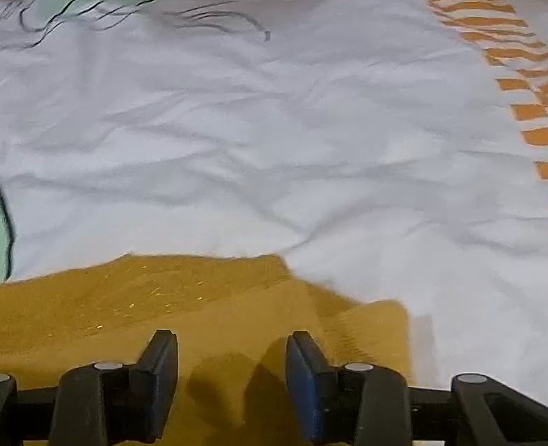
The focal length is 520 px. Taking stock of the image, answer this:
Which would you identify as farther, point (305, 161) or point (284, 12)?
point (284, 12)

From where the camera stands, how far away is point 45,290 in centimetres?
19.8

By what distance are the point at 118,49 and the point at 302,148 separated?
0.701 ft

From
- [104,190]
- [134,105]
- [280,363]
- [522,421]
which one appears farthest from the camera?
[134,105]

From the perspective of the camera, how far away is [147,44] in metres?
0.396

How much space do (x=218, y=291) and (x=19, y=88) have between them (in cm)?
29.7

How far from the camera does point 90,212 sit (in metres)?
0.232

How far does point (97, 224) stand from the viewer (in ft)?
0.743

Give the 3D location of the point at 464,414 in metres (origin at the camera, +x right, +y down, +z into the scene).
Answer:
(0.033, 0.032, 0.080)

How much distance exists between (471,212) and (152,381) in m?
0.176

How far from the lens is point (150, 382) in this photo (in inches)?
3.90

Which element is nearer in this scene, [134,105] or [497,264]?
[497,264]

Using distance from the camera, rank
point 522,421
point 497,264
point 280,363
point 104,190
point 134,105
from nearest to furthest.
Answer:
point 522,421 < point 280,363 < point 497,264 < point 104,190 < point 134,105

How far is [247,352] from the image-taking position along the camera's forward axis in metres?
0.170

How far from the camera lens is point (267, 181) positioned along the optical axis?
0.830ft

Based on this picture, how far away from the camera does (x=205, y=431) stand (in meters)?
0.149

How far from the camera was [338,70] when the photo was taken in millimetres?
339

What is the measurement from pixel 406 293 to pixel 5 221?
18.8 cm

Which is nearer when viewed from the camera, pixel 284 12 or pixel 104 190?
pixel 104 190

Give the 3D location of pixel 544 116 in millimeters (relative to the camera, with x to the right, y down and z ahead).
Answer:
(167, -65, 285)

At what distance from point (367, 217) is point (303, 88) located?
0.429 feet

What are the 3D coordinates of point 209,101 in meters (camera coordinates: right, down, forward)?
(-0.040, -0.076, 0.317)

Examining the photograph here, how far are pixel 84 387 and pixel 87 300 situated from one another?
116 mm
